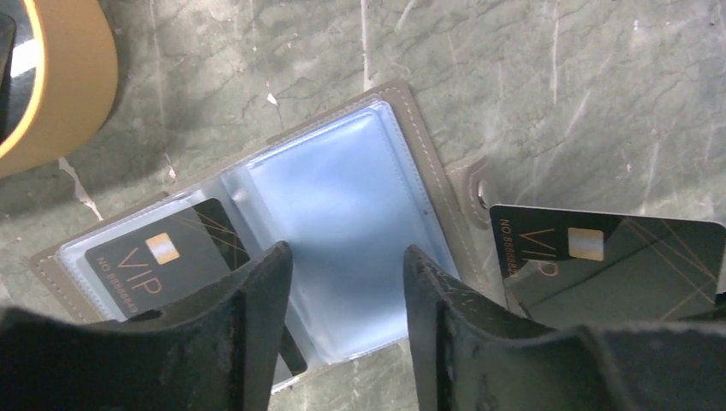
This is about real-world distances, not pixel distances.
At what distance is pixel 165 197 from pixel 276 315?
0.223 ft

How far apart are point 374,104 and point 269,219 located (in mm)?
61

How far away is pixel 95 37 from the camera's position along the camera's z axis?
11.5 centimetres

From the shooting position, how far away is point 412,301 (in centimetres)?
13.1

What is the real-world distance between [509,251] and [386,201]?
0.053 metres

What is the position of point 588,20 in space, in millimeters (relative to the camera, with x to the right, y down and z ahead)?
(89, -74, 144)

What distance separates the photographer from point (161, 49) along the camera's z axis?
5.33 inches

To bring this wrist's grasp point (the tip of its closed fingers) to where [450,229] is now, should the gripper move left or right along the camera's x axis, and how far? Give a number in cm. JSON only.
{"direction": "right", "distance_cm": 4.5}

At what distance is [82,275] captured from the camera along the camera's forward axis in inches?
5.55

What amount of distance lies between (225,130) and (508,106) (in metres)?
0.114

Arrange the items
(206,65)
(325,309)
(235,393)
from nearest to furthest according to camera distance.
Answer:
(235,393) → (206,65) → (325,309)

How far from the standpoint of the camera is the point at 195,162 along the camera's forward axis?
14.6 centimetres

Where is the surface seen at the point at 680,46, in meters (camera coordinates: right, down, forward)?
(0.129, -0.066, 0.149)

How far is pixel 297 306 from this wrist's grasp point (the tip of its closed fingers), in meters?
0.034

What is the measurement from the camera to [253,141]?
146 millimetres

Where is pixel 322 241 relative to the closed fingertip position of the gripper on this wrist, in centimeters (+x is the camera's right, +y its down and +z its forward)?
(-1.0, -0.3, 0.3)

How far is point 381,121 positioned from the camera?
0.145m

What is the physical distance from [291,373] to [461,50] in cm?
15.2

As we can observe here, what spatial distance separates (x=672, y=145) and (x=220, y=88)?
7.51 inches

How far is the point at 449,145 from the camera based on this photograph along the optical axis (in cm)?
15.2

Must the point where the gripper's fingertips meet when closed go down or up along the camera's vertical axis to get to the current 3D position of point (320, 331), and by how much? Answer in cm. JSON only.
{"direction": "down", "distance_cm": 3.7}

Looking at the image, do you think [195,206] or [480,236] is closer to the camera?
[195,206]

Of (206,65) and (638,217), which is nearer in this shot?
(638,217)

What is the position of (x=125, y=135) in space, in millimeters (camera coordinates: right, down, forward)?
(-91, -28, 142)

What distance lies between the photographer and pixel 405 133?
0.488 ft

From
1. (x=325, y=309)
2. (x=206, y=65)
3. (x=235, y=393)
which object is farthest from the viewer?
(x=325, y=309)

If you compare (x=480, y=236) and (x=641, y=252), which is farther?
(x=480, y=236)
